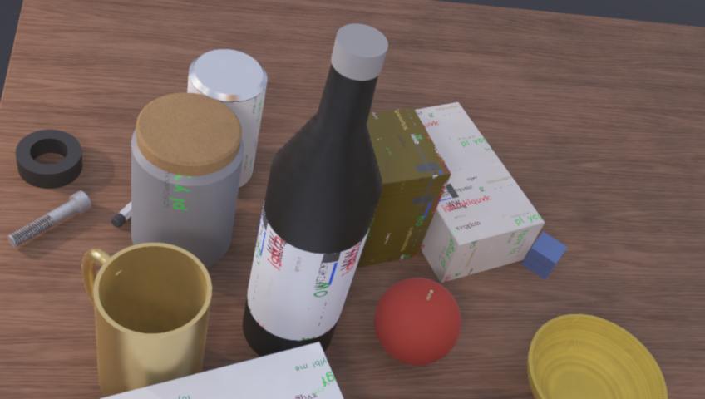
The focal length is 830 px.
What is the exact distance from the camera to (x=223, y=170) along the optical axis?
24.72 inches

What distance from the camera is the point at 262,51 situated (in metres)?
0.92

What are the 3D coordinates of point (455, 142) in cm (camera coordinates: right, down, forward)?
(9.8, -5.5, 79.5)

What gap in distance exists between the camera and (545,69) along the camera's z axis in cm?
100.1

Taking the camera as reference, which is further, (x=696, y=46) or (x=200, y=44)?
(x=696, y=46)

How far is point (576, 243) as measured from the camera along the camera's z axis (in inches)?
32.26

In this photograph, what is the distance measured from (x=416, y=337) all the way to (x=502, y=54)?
0.47m

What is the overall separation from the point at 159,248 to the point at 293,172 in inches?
4.84

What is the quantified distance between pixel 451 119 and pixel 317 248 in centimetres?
31.2

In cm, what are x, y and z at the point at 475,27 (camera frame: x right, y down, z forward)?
(15.2, -21.3, 102.9)

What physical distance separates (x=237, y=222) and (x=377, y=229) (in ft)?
0.44

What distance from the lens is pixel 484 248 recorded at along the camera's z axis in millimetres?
736

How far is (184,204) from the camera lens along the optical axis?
0.63 meters

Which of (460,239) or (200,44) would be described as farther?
(200,44)

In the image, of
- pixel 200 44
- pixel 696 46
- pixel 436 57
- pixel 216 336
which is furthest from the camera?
pixel 696 46

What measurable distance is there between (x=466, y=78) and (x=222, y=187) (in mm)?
419

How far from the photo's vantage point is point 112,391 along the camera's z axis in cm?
59.6

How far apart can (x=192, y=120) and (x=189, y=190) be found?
2.16 inches

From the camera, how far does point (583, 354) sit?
28.37 inches

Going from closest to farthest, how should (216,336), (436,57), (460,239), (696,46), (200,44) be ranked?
(216,336), (460,239), (200,44), (436,57), (696,46)

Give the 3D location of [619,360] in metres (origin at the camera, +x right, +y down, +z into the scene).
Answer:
(0.230, 0.139, 0.714)

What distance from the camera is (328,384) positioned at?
59.2 centimetres

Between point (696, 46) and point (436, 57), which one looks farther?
point (696, 46)
